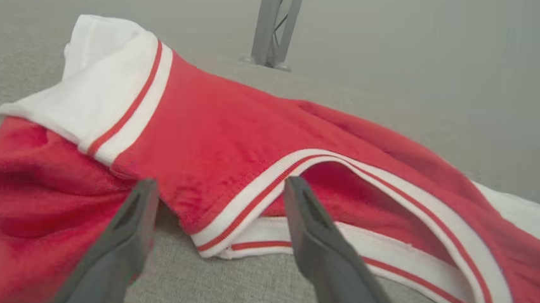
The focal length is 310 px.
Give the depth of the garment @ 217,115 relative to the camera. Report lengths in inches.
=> The camera sees the garment @ 217,115 at a depth of 7.4in.
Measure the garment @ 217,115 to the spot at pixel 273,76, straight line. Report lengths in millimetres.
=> Going straight from the garment @ 217,115 to the spot at pixel 273,76 covers 188mm.
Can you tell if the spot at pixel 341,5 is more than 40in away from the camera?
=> no
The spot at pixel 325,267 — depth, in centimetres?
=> The range from the camera to the spot at pixel 325,267 is 7.5cm.
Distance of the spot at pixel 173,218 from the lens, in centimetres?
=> The camera sees the spot at pixel 173,218 at a depth of 16.8cm.
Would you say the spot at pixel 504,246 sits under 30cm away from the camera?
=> yes
